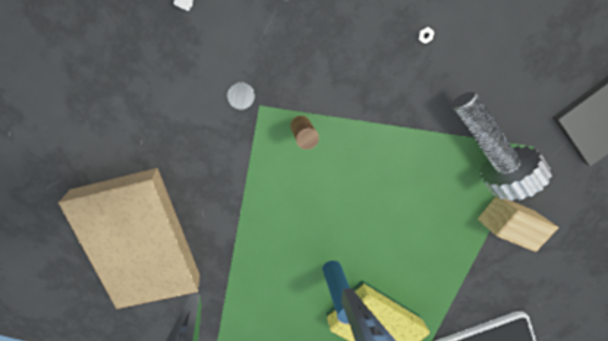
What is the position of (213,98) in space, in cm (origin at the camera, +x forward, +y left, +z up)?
(31.2, 8.1, 6.3)

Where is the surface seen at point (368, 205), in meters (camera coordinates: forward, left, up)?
(0.384, -0.061, -0.035)

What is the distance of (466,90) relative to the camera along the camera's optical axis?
35.0cm

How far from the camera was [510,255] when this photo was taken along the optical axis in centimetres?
44.2

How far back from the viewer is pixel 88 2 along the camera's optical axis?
26.2 centimetres

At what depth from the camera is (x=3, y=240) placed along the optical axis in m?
0.33

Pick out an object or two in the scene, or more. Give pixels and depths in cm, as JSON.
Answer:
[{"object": "sponge", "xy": [388, 313], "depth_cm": 41.5}, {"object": "nut", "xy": [428, 37], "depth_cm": 32.1}, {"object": "box", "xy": [132, 237], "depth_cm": 32.5}, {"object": "coin", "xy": [241, 95], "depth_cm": 31.3}, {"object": "bolt", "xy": [506, 166], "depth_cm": 35.2}, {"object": "cylinder", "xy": [304, 132], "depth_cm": 29.9}]

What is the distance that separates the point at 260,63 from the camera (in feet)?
1.01

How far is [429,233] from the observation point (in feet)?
1.35

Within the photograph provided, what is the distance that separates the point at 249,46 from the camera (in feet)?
0.98

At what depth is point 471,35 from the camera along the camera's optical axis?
331 mm
